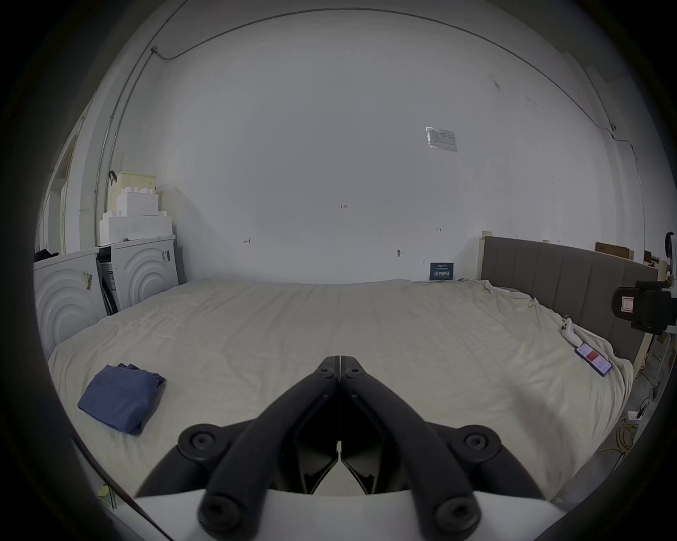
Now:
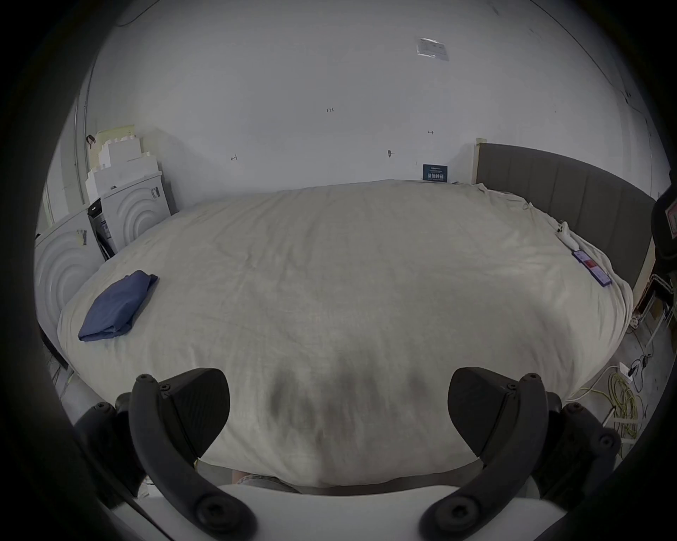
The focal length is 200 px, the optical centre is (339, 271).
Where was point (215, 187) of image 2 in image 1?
[226, 265]
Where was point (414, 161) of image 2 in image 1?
[422, 259]
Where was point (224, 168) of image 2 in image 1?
[236, 249]
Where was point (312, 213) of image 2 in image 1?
[324, 331]
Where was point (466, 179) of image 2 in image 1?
[472, 274]
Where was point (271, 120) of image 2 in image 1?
[287, 209]
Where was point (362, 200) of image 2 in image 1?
[373, 315]
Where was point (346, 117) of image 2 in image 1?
[359, 214]
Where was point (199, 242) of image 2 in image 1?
[208, 344]
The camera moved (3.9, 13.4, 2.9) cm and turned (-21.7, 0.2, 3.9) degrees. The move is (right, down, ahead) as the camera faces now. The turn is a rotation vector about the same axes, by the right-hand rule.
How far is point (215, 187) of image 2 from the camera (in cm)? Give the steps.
In image 1: (226, 265)
Lens distortion: too large to triangulate
Depth by eye ≈ 114.9 cm
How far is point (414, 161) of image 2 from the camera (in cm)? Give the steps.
In image 1: (422, 259)
Lens distortion: too large to triangulate
Depth by eye ≈ 107.3 cm
